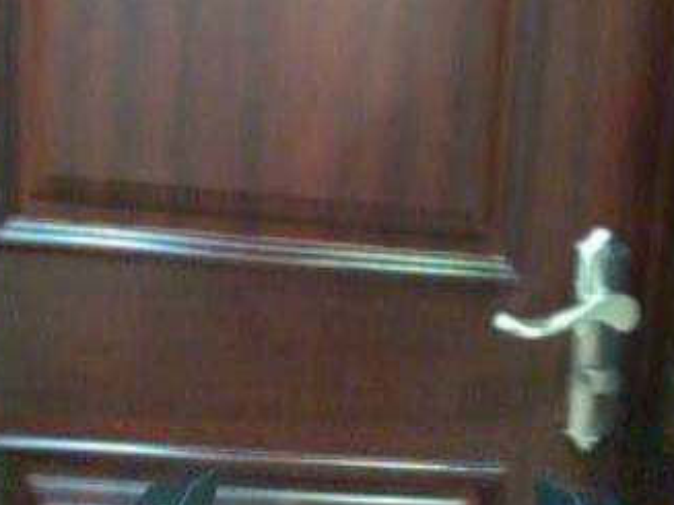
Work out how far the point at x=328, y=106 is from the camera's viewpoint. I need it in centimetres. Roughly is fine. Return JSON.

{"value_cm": 53}

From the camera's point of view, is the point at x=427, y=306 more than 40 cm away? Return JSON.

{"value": true}

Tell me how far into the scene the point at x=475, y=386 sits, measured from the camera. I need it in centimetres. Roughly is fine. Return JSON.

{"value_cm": 55}

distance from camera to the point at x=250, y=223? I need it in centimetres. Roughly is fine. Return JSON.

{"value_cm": 53}

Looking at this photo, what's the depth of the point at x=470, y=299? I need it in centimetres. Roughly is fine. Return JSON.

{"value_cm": 55}

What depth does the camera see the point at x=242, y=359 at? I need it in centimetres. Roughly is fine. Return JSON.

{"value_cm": 54}

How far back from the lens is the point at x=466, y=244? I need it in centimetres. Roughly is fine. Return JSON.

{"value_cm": 55}

